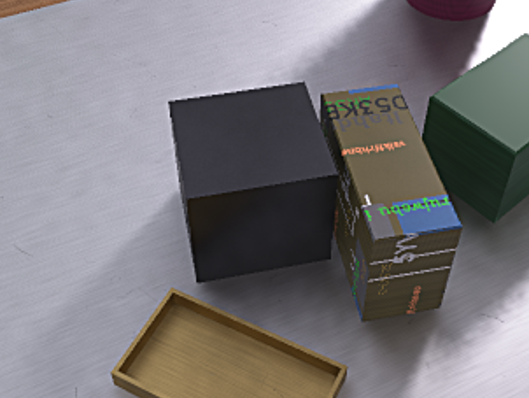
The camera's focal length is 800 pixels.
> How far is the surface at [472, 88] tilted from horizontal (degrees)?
0°
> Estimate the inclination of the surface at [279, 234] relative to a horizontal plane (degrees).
90°
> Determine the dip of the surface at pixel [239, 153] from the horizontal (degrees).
0°
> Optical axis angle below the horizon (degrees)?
50°
